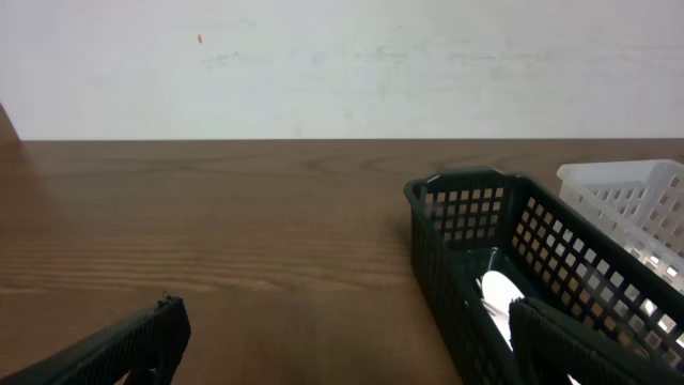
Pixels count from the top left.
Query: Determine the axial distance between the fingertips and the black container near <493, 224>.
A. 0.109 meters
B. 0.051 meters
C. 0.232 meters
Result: C
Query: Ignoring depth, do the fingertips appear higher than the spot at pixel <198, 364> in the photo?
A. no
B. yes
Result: B
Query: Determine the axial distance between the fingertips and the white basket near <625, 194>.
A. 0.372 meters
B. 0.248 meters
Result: B
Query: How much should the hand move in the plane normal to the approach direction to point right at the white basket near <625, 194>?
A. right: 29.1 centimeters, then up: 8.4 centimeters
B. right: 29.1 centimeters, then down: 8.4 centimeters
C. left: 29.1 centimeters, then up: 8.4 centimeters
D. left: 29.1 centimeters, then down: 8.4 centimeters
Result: B
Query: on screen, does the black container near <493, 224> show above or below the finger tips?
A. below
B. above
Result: B
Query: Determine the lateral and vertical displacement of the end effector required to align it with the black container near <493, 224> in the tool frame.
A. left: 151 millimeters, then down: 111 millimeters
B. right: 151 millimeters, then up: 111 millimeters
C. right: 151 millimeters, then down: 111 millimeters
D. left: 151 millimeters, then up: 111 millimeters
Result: C
